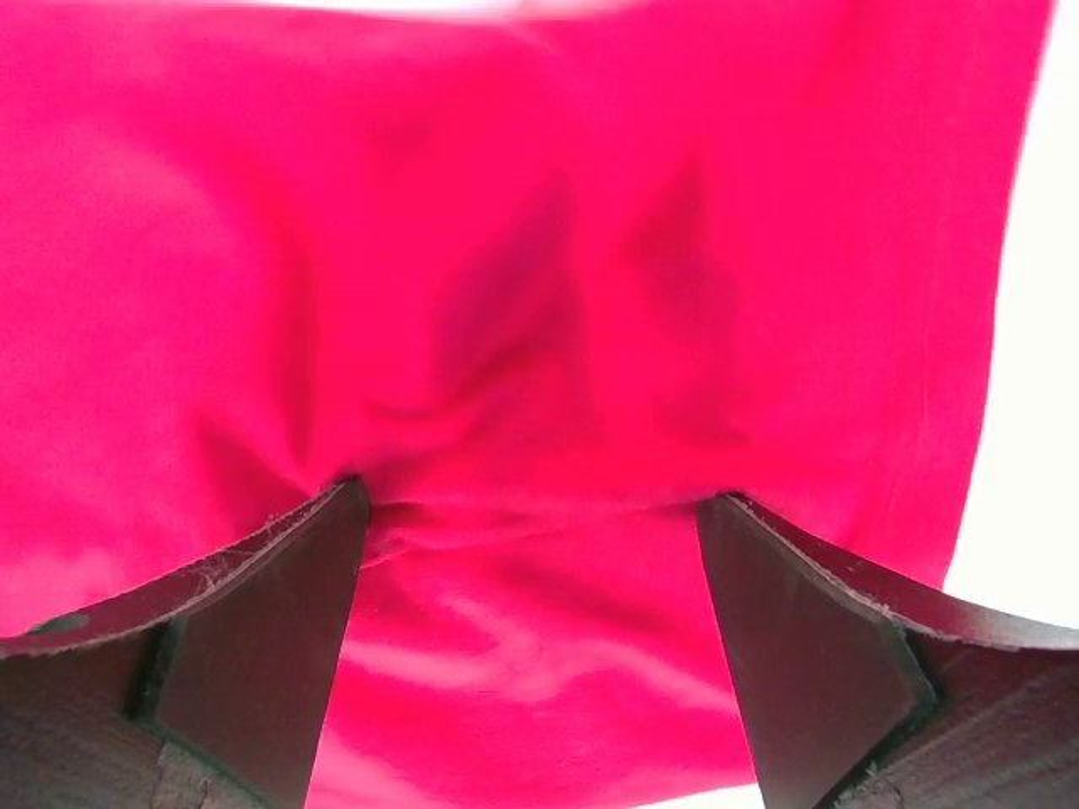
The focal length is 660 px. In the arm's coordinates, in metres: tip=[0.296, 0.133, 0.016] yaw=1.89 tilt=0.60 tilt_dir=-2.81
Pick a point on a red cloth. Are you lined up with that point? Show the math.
Red cloth: pixel (582, 277)
Spot straight below the gripper: (527, 498)
Gap right in the image ≈ 0.012 m
Gap up in the image ≈ 0.049 m
Image right, in the arm's axes = (cos(yaw), sin(yaw)) = (cos(1.89), sin(1.89)) = (-0.314, 0.949)
Image up, in the arm's axes = (-sin(yaw), cos(yaw)) = (-0.949, -0.314)
Move = gap right * image right + gap up * image up = 0.012 * (-0.314, 0.949) + 0.049 * (-0.949, -0.314) = (-0.050, -0.004) m
Goal = tip + move = (0.296, 0.133) + (-0.050, -0.004) = (0.246, 0.129) m
Length of the move = sqrt((-0.050)^2 + (-0.004)^2) = 0.050 m
Lined up (within 0.02 m)? 0.050 >= 0.02, so no
